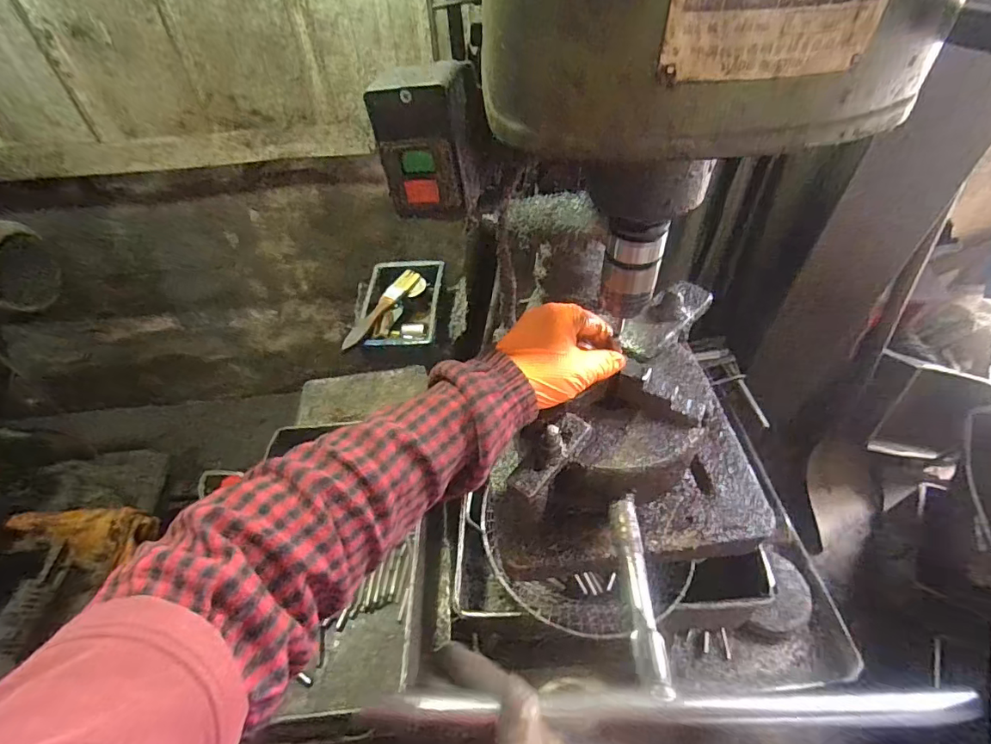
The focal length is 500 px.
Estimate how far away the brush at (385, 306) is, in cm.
63.3
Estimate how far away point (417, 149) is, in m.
0.325
